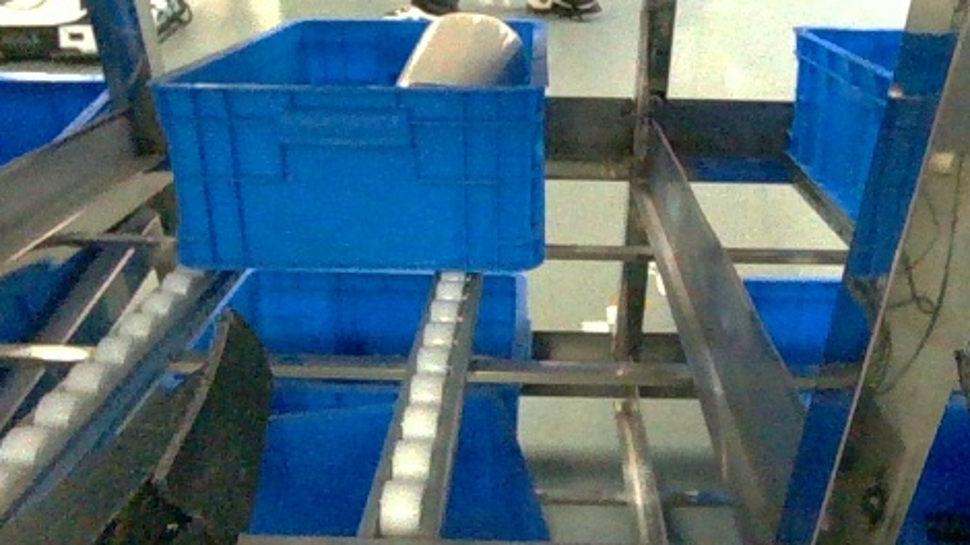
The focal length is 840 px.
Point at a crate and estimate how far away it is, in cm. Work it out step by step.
Position in the image: (312, 166)
Edge pixels: (170, 146), (543, 146)
Apparent size = 543 - 170 = 373 px
Real size: about 30.1 cm
Depth = focal length * real size / apparent size = 840 * 30.1 / 373 = 67.8 cm
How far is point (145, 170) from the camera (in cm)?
103.0
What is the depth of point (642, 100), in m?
1.05
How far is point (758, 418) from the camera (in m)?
0.52
